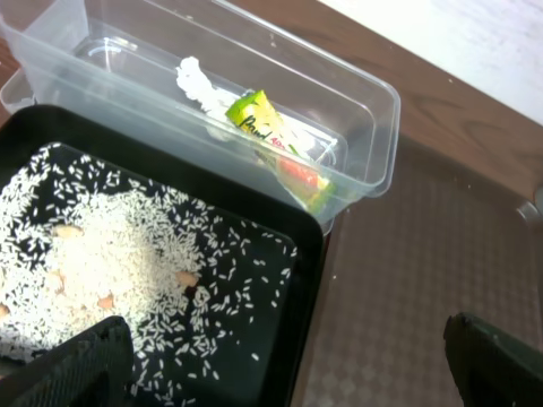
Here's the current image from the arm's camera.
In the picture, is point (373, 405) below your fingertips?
Yes.

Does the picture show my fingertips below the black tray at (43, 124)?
Yes.

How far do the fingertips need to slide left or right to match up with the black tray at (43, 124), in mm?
Left: 203 millimeters.

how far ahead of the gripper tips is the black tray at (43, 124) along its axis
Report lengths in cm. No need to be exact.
Approx. 23 centimeters.

